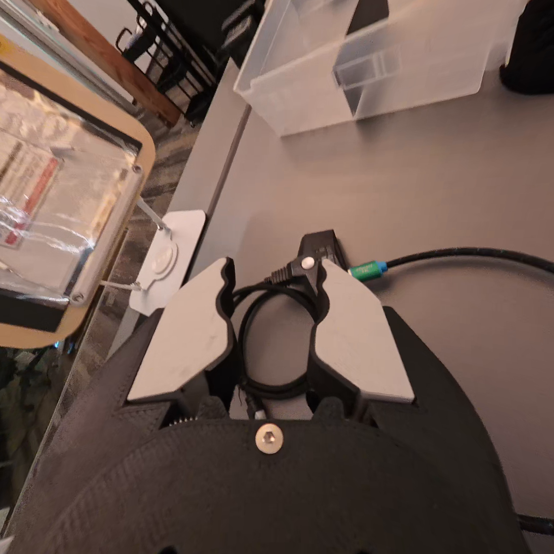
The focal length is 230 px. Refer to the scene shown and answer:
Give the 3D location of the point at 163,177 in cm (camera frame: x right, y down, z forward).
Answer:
(-118.2, -104.0, 241.9)

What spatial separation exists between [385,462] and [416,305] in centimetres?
19.8

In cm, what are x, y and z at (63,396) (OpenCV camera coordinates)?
(-200.5, 112.3, 218.7)

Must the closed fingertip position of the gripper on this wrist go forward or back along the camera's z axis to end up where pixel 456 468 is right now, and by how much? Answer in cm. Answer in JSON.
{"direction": "back", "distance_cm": 9.5}

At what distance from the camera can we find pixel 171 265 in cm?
44.8

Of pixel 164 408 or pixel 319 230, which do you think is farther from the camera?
pixel 319 230

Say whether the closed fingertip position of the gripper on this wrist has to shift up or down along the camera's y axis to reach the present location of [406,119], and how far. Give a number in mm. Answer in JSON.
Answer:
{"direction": "up", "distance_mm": 180}

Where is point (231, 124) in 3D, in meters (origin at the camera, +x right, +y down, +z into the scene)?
(-0.100, -0.333, 0.508)

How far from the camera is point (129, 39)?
68.22 inches

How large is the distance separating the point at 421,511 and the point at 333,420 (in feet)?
0.066

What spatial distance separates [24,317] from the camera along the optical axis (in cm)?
28.0

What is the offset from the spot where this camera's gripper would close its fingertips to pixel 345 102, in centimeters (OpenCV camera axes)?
(8.8, -21.3, 15.2)

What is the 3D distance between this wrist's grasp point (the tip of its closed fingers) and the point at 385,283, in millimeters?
143

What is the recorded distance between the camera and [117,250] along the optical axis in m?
2.444

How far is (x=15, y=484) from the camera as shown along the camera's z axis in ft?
7.138

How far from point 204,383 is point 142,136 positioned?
0.410m

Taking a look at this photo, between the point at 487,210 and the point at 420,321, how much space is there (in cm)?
11.4

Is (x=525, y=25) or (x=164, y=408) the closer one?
(x=164, y=408)

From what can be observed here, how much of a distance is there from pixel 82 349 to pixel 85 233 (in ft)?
8.724

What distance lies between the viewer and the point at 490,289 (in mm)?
189

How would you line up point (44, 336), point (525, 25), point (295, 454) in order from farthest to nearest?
point (44, 336)
point (525, 25)
point (295, 454)

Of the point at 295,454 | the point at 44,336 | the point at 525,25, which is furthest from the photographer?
the point at 44,336

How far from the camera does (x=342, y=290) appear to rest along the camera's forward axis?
0.100 m

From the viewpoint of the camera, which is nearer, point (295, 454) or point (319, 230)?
point (295, 454)

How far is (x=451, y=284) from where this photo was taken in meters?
0.204

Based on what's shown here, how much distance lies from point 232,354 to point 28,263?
354mm

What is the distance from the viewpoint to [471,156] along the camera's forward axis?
22.8 cm
